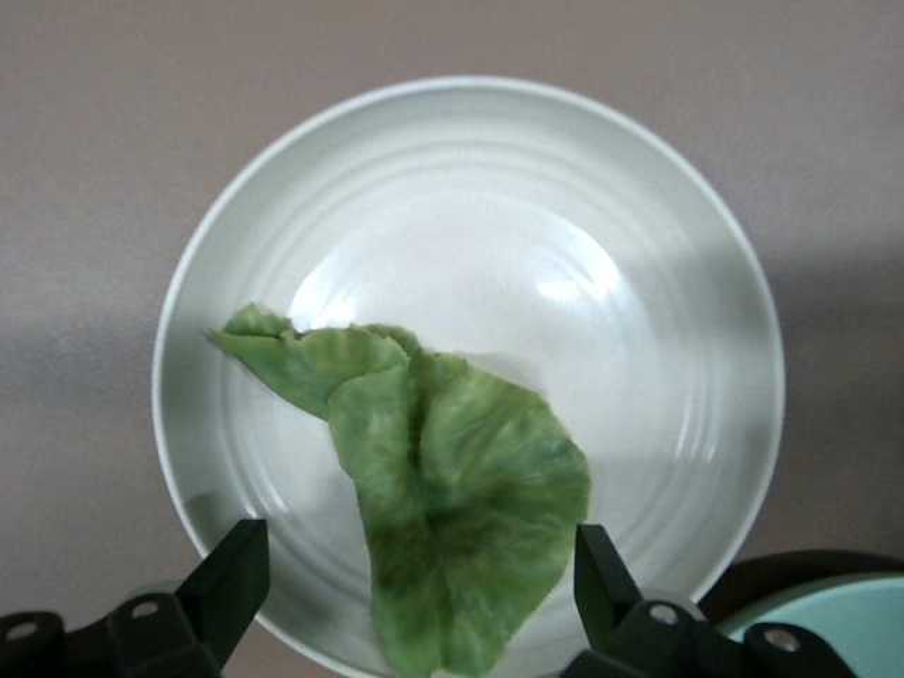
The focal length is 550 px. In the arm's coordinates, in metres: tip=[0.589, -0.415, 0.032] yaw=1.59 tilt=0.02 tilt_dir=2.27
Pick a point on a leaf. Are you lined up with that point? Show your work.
Leaf: at (452, 495)
Going straight down, the gripper lands at: (423, 536)
Offset right in the picture: about 0.009 m
Offset up in the picture: about 0.013 m
Picture right, in the arm's axes = (cos(yaw), sin(yaw)) = (cos(1.59), sin(1.59)) = (-0.019, 1.000)
Picture up, in the arm's axes = (-sin(yaw), cos(yaw)) = (-1.000, -0.019)
Move = offset right * picture right + offset up * picture up = 0.009 * (-0.019, 1.000) + 0.013 * (-1.000, -0.019) = (-0.013, 0.009) m
New position = tip + move = (0.589, -0.415) + (-0.013, 0.009) = (0.576, -0.406) m
Distance to move = sqrt((-0.013)^2 + 0.009^2) = 0.016 m
Lined up (within 0.02 m)? 0.016 < 0.02, so yes
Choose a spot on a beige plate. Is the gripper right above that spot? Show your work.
Beige plate: at (636, 284)
Going straight down, the gripper lands at: (423, 536)
Offset right in the picture: about 0.075 m
Offset up in the picture: about 0.080 m
Picture right, in the arm's axes = (cos(yaw), sin(yaw)) = (cos(1.59), sin(1.59)) = (-0.019, 1.000)
Picture up, in the arm's axes = (-sin(yaw), cos(yaw)) = (-1.000, -0.019)
Move = offset right * picture right + offset up * picture up = 0.075 * (-0.019, 1.000) + 0.080 * (-1.000, -0.019) = (-0.081, 0.073) m
New position = tip + move = (0.589, -0.415) + (-0.081, 0.073) = (0.508, -0.342) m
Distance to move = sqrt((-0.081)^2 + 0.073^2) = 0.109 m
Lined up (within 0.02 m)? 0.109 >= 0.02, so no
